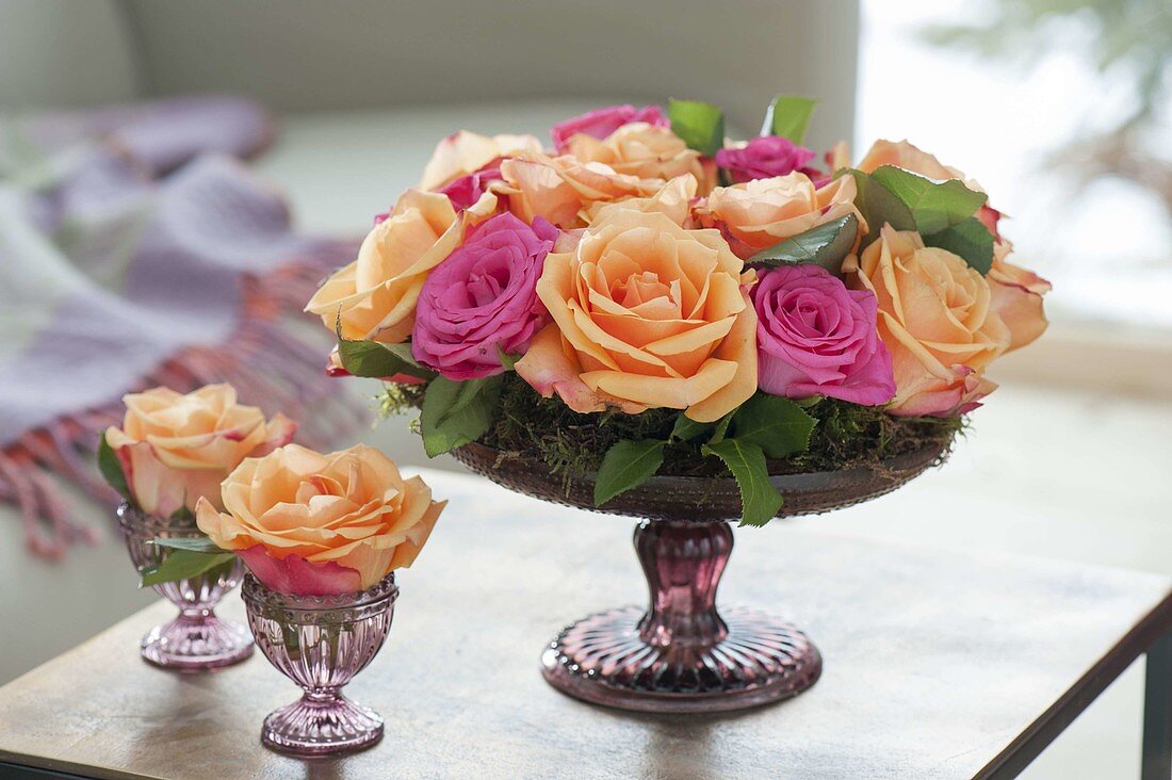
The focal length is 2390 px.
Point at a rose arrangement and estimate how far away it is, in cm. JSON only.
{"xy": [681, 295], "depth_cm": 97.6}
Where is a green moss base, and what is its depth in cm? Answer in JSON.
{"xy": [681, 457], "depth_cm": 102.2}
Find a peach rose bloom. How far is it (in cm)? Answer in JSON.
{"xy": [323, 517], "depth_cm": 99.1}
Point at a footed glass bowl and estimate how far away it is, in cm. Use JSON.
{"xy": [684, 588], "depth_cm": 112.2}
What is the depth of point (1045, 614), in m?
1.21
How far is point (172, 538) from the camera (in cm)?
110.3
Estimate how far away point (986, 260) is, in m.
1.05
